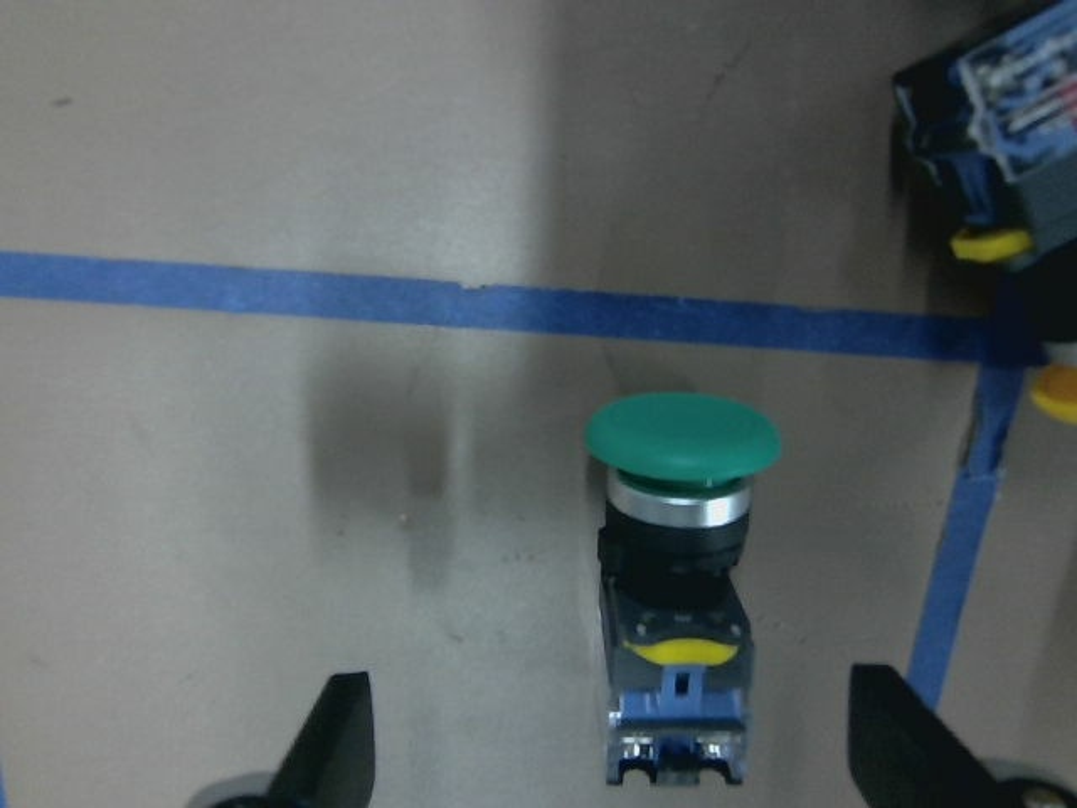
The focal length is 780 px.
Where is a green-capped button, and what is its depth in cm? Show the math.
Pixel: (694, 438)
Endpoints: (588, 428), (779, 447)
Span in the image = √((779 - 588)² + (447 - 428)²) = 192 px
Physical span ≈ 3.8 cm
Distance = focal length · physical span / span in the image = 780 · 3.8 / 192 = 15.4 cm
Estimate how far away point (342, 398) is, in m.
0.176
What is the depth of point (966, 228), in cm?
15.2
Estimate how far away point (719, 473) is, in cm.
14.8
